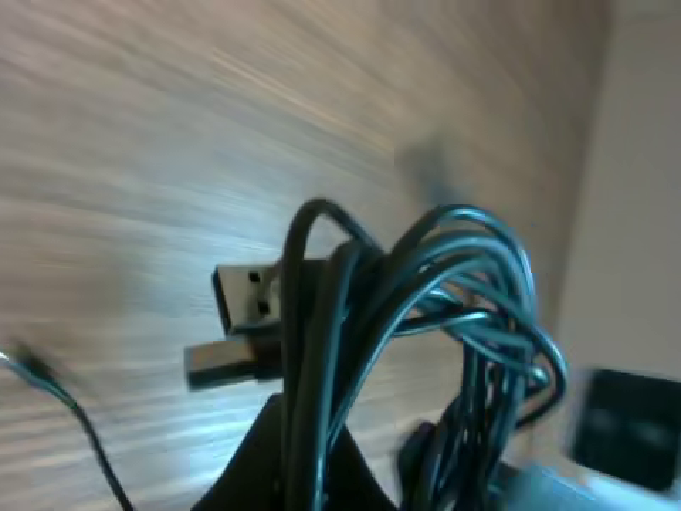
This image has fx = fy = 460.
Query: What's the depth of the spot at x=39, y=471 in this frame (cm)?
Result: 19.7 cm.
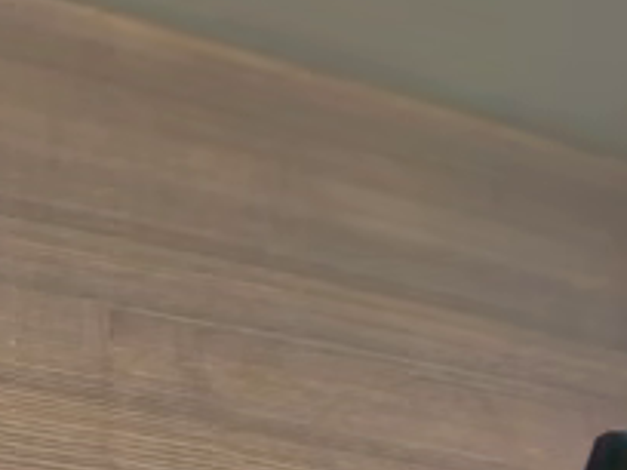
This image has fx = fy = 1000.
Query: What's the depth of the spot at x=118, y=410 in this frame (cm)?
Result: 35.0 cm.
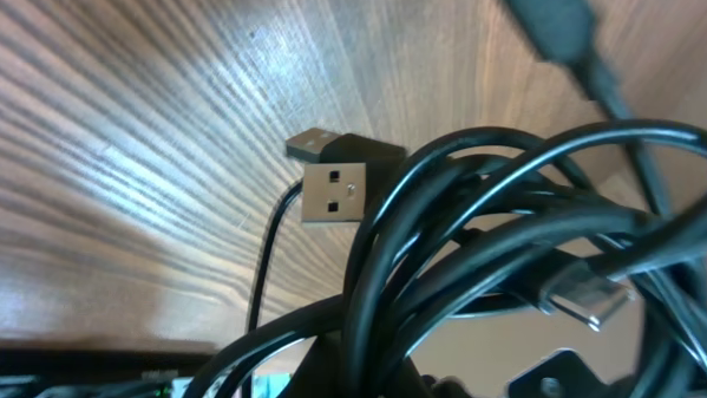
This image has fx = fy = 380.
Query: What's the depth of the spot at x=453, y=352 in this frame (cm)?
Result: 76.4 cm.
